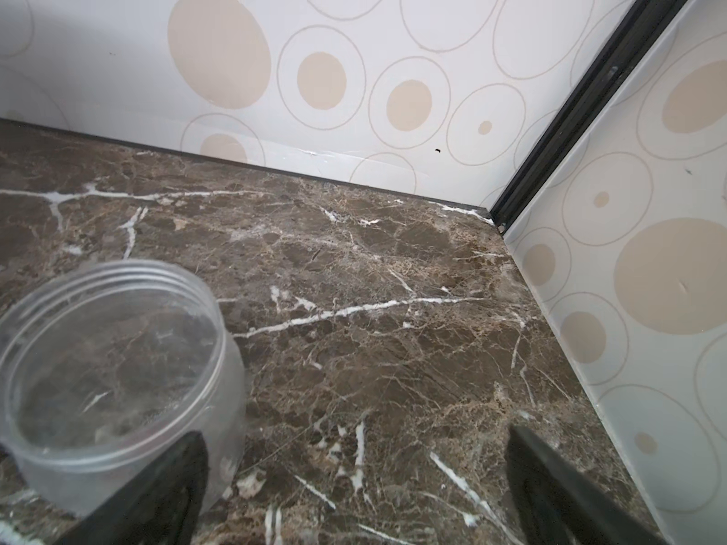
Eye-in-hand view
Question: What's the spatial distance between the spot at pixel (11, 181) and the spot at pixel (354, 334), in cm? Roughly is fine. Return JSON.
Answer: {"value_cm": 33}

Question: What's the depth of the spot at pixel (637, 205) in this frame, in cm? Roughly is fine. Return JSON.
Answer: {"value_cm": 34}

Question: Measure how much further back the spot at pixel (156, 111) is relative to the spot at pixel (11, 181). Answer in cm. Roughly is fine. Return JSON.
Answer: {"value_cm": 9}

Question: Guess how far the spot at pixel (642, 290) is from the lens. Answer in cm. Roughly is fine. Return JSON.
Answer: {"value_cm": 33}

Question: what is distance of the spot at pixel (354, 334) to the camera
Answer in cm. Roughly is fine. Return JSON.
Answer: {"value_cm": 27}

